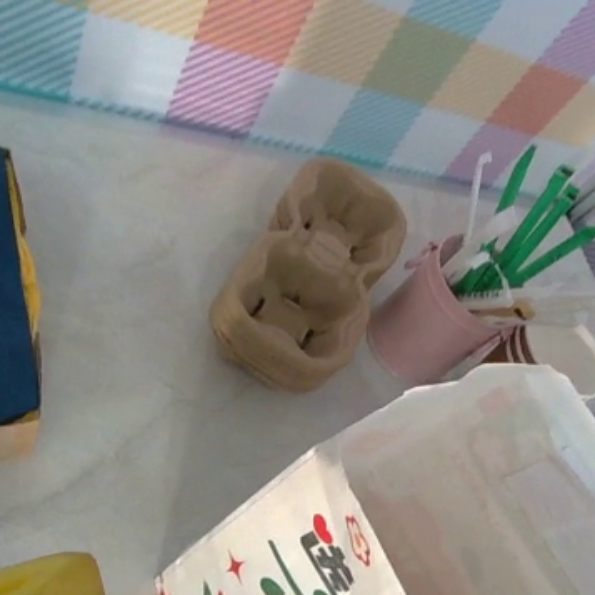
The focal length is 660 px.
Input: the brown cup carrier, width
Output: About 102 mm, judging by the image.
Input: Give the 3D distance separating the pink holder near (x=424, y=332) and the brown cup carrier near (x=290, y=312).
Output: It comes to 115 mm.
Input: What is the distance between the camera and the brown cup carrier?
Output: Depth: 522 mm.
